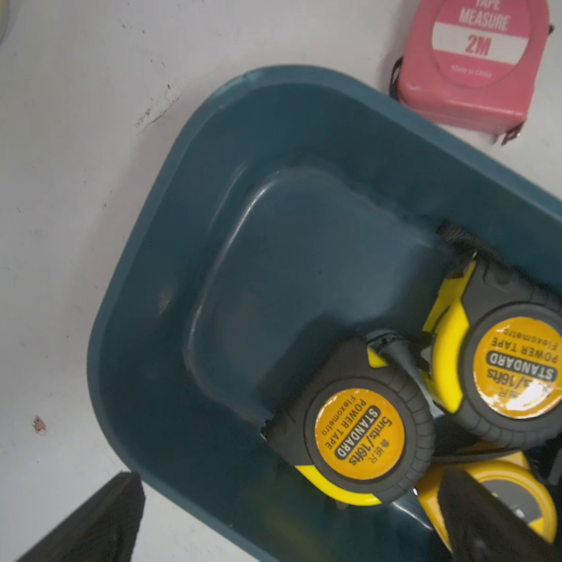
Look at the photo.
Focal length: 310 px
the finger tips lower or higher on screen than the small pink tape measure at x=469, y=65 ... lower
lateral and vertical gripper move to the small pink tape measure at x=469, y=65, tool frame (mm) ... right: 92, up: 112
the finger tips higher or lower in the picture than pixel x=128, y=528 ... higher
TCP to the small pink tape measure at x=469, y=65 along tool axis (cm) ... 11.2
